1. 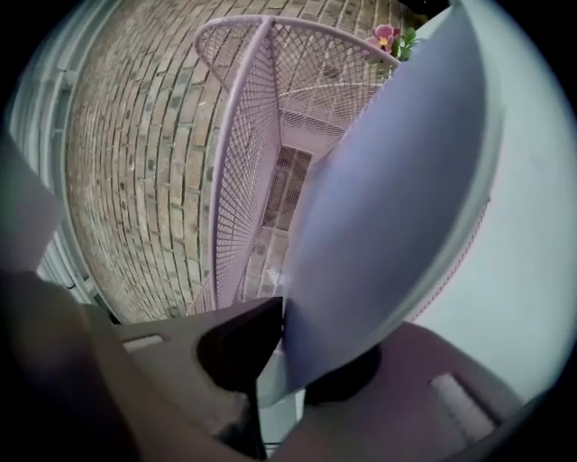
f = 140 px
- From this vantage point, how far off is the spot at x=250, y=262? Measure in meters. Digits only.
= 0.448
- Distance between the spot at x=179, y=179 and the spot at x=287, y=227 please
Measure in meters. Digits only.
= 0.354
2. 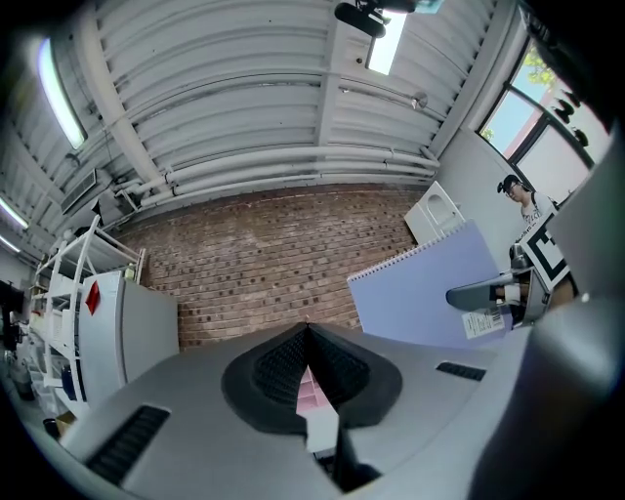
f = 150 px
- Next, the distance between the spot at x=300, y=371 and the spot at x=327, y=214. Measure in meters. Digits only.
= 1.423
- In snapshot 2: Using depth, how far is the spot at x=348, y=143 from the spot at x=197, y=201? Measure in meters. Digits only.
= 1.850
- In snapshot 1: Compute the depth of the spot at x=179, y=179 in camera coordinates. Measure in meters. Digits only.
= 0.327
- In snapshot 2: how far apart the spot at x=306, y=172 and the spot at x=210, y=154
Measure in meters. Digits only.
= 1.098
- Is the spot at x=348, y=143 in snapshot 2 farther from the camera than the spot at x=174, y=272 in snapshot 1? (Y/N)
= Y
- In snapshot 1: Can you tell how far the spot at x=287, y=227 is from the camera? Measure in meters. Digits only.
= 0.401
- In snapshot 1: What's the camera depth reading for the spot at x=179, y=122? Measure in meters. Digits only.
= 0.262
